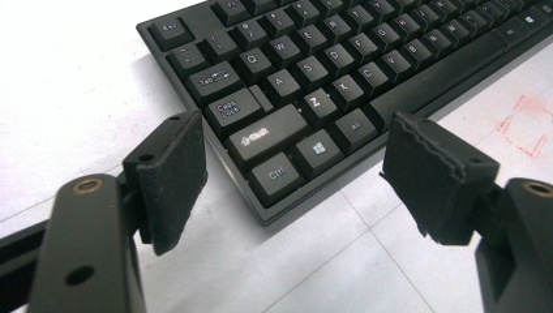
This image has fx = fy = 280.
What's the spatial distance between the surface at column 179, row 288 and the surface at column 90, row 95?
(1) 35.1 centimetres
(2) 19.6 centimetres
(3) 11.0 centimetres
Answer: 3
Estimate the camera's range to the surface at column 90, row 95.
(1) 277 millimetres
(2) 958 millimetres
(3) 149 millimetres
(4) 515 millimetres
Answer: 3
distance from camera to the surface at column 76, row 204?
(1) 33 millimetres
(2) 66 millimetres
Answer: 2
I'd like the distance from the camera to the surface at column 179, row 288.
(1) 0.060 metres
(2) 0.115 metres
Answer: 2
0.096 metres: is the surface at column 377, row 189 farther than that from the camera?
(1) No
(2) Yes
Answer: 2
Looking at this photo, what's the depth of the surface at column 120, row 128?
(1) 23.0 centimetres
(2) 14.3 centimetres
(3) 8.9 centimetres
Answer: 2
